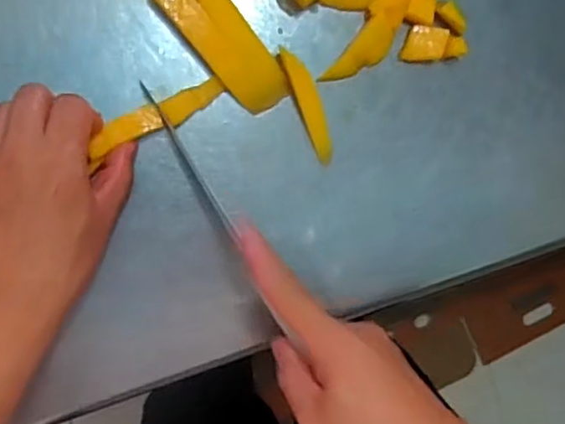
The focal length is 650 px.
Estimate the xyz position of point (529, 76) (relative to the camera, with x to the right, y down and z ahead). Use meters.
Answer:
(0.163, -0.089, 0.435)

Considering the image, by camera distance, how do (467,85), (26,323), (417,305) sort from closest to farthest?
(26,323) < (467,85) < (417,305)

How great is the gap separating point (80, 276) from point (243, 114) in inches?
5.52

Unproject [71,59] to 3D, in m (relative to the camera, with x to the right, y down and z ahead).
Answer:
(-0.125, -0.091, 0.376)

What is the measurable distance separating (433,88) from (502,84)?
0.157 feet

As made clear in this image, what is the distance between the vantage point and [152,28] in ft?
1.250

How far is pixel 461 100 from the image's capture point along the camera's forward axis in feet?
1.388

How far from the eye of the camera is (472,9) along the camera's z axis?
0.420 m

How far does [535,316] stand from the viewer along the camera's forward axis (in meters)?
1.350

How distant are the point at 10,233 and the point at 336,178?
0.199 meters

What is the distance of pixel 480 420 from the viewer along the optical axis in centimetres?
134.3

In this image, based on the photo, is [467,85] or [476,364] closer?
[467,85]

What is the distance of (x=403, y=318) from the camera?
4.162ft

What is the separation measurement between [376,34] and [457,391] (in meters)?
1.107

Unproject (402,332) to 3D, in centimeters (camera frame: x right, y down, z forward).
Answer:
(23.2, 23.3, 126.6)

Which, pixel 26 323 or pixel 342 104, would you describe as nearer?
pixel 26 323

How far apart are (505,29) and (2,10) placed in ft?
1.024

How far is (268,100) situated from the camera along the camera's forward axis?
397 millimetres

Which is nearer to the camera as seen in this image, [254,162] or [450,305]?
[254,162]

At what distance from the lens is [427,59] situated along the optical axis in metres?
0.409

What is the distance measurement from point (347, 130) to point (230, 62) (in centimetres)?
8.6

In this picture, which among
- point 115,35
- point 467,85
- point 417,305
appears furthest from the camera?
point 417,305

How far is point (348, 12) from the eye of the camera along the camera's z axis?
1.325ft
